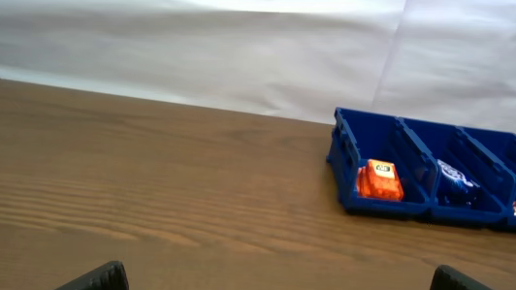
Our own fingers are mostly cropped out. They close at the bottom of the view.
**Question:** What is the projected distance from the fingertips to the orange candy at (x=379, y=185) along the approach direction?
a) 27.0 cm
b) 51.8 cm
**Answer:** a

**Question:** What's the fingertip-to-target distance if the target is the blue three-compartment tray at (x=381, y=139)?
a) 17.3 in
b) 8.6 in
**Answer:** a

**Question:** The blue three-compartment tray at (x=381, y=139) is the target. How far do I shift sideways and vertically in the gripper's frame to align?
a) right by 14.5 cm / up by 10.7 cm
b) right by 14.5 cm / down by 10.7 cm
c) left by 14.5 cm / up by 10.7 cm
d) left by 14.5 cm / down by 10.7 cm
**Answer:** b

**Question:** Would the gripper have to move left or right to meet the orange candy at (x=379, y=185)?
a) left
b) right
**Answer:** b

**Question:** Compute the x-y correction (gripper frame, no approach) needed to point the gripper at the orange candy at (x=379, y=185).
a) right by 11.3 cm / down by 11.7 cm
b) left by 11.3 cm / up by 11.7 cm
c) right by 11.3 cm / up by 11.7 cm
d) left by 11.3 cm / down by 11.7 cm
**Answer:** a

